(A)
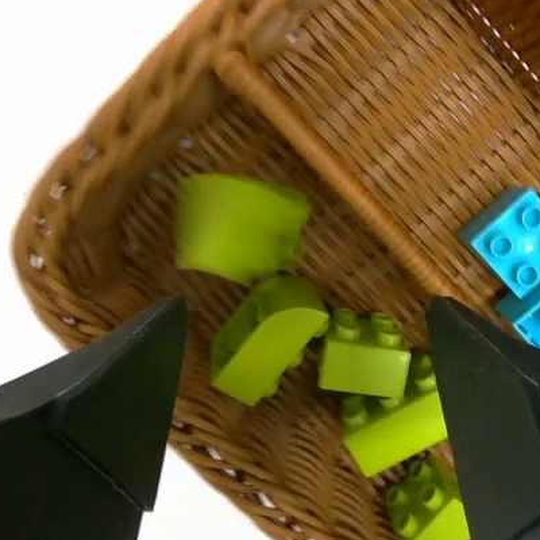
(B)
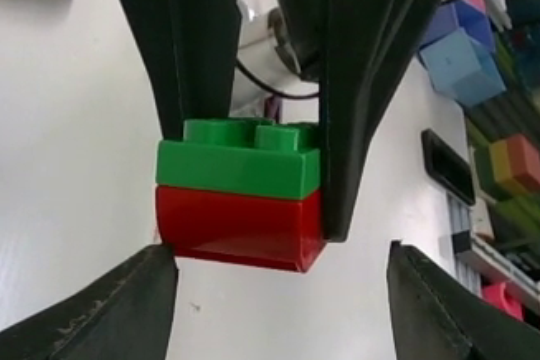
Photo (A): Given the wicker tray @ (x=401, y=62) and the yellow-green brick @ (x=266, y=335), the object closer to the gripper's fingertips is the yellow-green brick.
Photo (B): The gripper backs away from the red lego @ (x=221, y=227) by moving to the right.
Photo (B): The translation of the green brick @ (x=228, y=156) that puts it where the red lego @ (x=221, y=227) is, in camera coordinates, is 0.2 centimeters to the left, 1.5 centimeters down and 0.4 centimeters forward.
